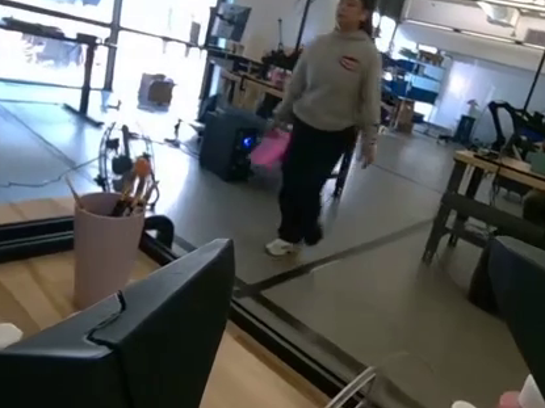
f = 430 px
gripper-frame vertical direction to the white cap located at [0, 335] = down
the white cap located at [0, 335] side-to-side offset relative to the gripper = left 258mm
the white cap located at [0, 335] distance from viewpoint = 314mm
